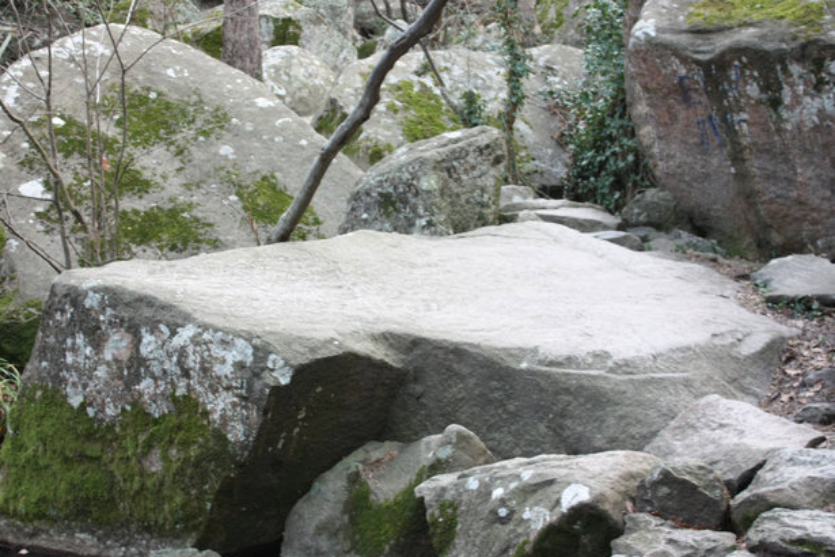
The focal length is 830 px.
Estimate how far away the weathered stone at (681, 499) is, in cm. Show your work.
Edges: (632, 498), (730, 498)
Physical size: about 34.3 cm
Size in pixels = 730 - 632 = 98 px
Distance = focal length * physical size / size in pixels = 830 * 34.3 / 98 = 290.5 cm
